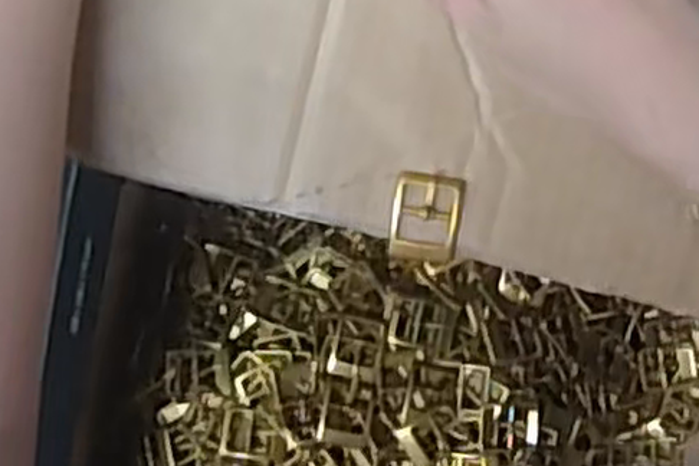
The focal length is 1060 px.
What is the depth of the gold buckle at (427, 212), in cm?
38.0
